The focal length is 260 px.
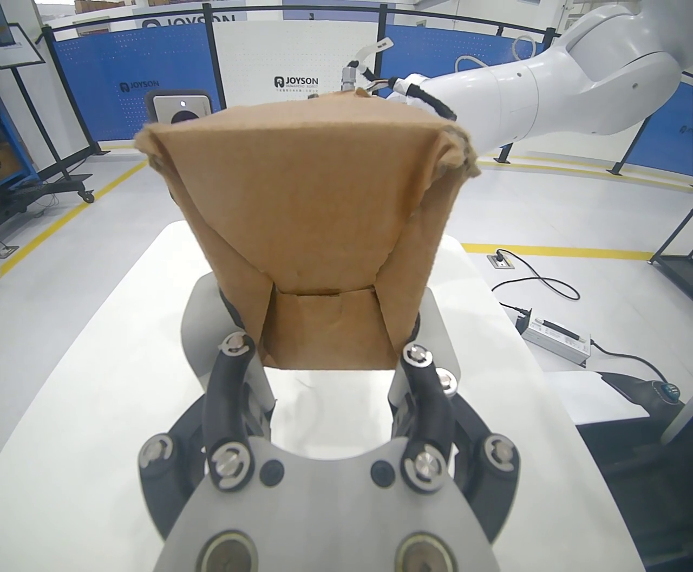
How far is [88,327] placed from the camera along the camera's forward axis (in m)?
0.323

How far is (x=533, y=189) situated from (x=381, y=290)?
2.934 m

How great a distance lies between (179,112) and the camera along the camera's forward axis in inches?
5.58

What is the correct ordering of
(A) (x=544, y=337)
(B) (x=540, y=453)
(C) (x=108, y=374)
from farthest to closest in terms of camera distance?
(A) (x=544, y=337)
(C) (x=108, y=374)
(B) (x=540, y=453)

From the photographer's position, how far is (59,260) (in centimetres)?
134.2

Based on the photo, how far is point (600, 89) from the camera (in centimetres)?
20.7

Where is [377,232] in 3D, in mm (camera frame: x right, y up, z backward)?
(13, 16, -73)

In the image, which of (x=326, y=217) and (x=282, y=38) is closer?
(x=326, y=217)

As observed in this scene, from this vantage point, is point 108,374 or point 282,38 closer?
point 108,374

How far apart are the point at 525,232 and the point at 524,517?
78.90 inches

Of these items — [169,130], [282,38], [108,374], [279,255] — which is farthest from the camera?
[282,38]

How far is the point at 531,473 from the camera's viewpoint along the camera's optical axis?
9.03 inches

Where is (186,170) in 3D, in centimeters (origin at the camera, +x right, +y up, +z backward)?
(-3.5, 2.9, -6.1)

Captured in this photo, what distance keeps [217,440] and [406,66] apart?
2.909 m

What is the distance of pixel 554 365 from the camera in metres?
1.006

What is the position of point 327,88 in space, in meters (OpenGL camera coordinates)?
(-0.029, 1.783, -2.215)

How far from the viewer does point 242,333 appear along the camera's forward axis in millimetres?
92

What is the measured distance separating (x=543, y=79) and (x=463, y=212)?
1.887 meters

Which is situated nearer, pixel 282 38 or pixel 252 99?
pixel 282 38

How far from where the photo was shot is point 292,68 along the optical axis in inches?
83.27

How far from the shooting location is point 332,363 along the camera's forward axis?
108mm

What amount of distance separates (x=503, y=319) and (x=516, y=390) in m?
0.120

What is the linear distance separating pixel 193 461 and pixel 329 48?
281.1 centimetres
